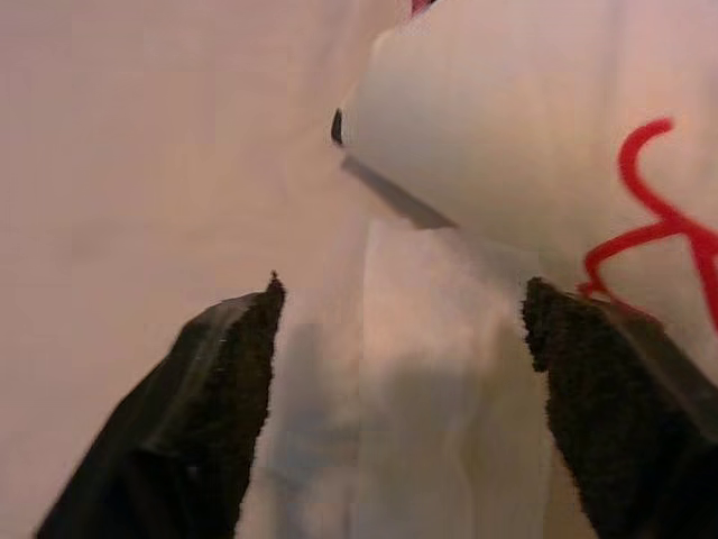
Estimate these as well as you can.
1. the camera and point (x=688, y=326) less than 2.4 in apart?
No.
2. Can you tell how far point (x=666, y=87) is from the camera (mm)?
About 97 mm.
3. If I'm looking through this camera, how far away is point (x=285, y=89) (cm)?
About 23.6 cm.
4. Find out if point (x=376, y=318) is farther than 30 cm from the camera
No.
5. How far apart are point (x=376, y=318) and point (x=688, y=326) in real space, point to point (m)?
About 0.087 m.
